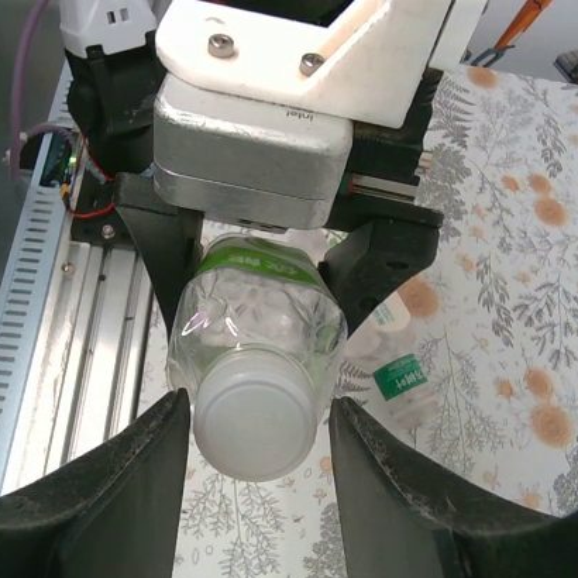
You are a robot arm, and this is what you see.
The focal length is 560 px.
Side offset from my fingertips to the green label at pixel (398, 377) (millimetres)? Answer in JSON. Count left as positive. Answer: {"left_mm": -113}
How much distance separates the camera from the green label at pixel (398, 377) (millimetres)? Answer in JSON. Answer: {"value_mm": 467}
Fingertips: closer than 60 mm to the bottle at pixel (260, 324)? Answer in JSON. Answer: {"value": true}
How far would the fingers have to move in a straight line to touch the whitish round cap at pixel (254, 412) (millimetres)? Answer in JSON. Answer: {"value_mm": 11}
